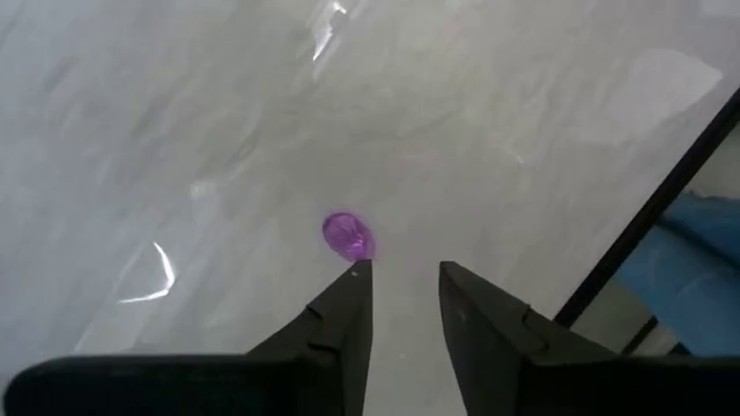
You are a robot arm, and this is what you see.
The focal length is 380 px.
(1) How much does the wrist need to advance for the fingertips to be even with the small purple decoration at (x=348, y=236)?
Solution: approximately 3.2 centimeters
(2) Is the small purple decoration at (x=348, y=236) right of the gripper or left of it?
Solution: left
